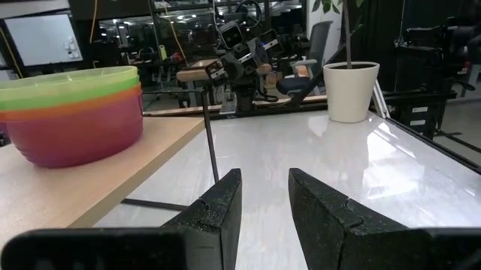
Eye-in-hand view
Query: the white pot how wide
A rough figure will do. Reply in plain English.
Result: For the white pot, the width is 117 millimeters.
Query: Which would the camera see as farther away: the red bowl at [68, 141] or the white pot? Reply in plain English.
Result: Of the red bowl at [68, 141] and the white pot, the more remote from the camera is the white pot.
